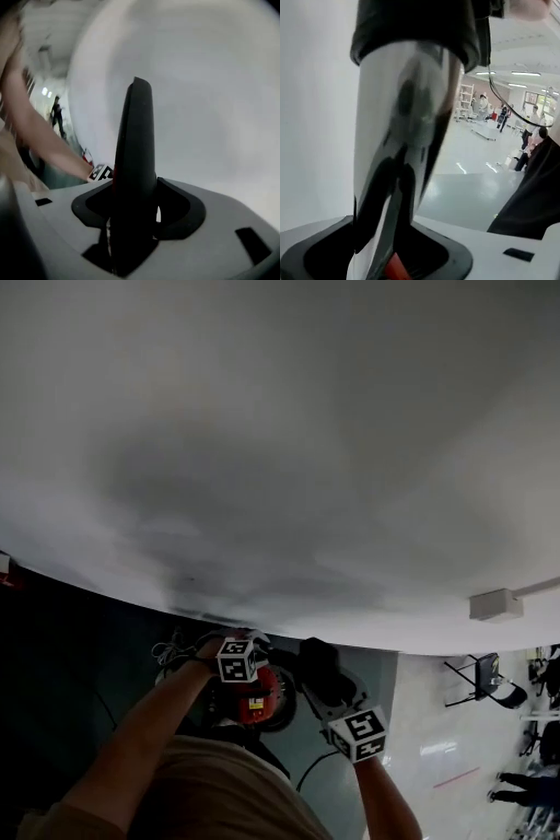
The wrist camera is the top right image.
Relative to the camera, the point at (335, 66) sits at a depth of 285 mm.
Of the point at (342, 79) and the point at (335, 38), the one nearer the lens is the point at (335, 38).
The scene depth at the point at (347, 42) is 385 mm.
The distance between the lens and the point at (337, 37) is 285 mm.
The camera is separated from the point at (338, 63) by 311 mm.
